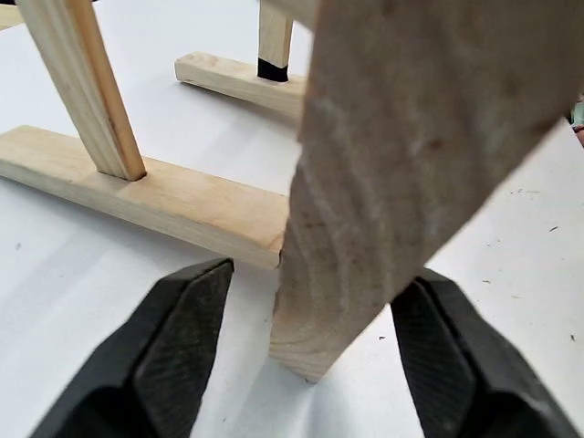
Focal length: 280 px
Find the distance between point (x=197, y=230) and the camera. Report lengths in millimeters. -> 121 mm
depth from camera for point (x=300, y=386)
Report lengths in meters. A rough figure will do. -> 0.12 m
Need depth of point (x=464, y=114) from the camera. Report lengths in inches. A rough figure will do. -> 2 in
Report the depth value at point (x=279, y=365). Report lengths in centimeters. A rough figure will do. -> 12 cm
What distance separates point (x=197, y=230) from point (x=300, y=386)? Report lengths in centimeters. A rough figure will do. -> 8 cm
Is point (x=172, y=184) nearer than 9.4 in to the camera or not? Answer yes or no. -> yes
